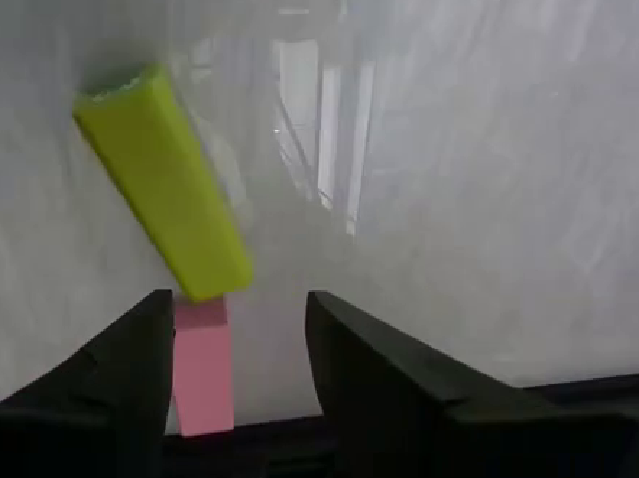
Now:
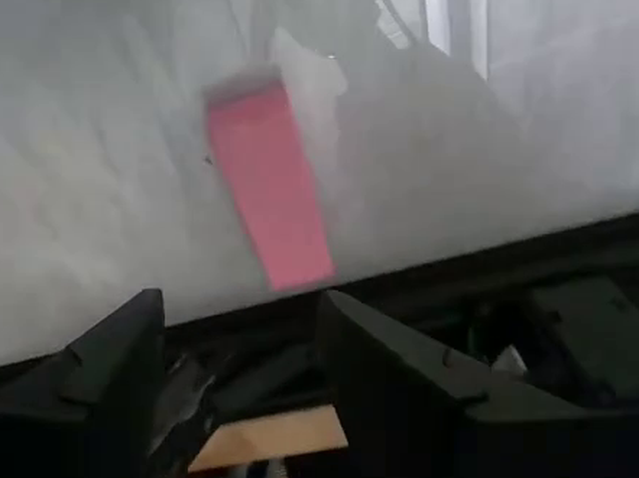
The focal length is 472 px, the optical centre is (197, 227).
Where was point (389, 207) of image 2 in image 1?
[282, 376]
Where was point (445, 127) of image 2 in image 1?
hidden
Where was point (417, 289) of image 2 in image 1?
[291, 436]
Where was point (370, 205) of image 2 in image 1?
[269, 374]
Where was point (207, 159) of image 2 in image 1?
hidden
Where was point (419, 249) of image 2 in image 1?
[299, 406]
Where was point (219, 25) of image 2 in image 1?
hidden
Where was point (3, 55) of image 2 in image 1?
out of view
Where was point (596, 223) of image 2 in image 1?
hidden
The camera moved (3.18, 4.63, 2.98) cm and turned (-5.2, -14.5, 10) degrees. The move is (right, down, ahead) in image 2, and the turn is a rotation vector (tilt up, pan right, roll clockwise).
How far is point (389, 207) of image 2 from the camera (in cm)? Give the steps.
Match in image 1: (282, 376)
Lens distortion: small
Corrected for the turn = (282, 376) rotated by (5.2, 14.5, -10) degrees = (433, 312)
Disparity in y = 312 - 207 = 105 px
Pixels from centre = 312 - 227 = 85 px
Depth = (focal length * move down - pixels from centre * move ahead) / disparity = (472 * 4.63 - 85 * 2.98) / 105 = (2185.36 - 253.3) / 105 = 1932.06 / 105 = 18.4 cm
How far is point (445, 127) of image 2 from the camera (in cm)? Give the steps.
Match in image 1: hidden, so can't triangulate
Depth by eye ~ 15.6 cm
